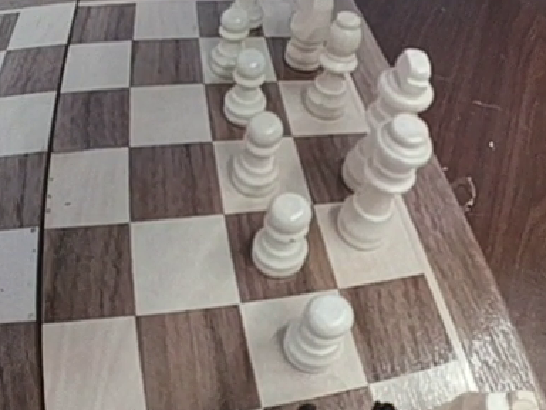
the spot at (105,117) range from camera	16.8 centimetres
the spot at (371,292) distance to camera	14.2 centimetres
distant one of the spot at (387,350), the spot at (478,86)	the spot at (478,86)
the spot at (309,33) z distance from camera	18.1 centimetres
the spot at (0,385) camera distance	11.1 centimetres
